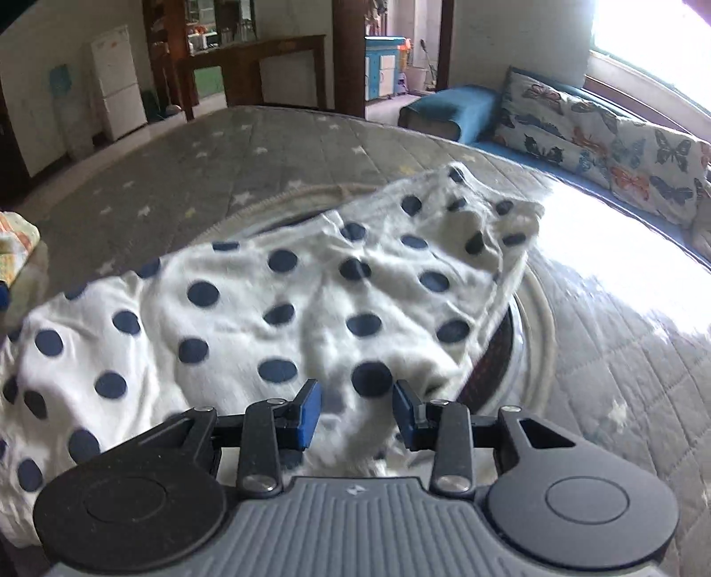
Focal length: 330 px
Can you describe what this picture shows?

A dark gripper with blue fingertips reaches towards a white cloth with dark dots on a grey quilted surface, with a blue sofa and a doorway in the background.

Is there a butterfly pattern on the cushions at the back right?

Yes, the cushions there have butterflies on them.

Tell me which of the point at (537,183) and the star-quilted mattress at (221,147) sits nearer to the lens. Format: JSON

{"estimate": "point at (537,183)"}

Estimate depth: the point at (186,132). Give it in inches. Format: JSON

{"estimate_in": 20.5}

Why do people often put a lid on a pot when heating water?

A lid keeps the heat in, so the water boils faster.

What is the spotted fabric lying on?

The spotted fabric is lying on a grey quilted surface with a star print.

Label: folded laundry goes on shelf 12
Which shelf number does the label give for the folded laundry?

Shelf 12

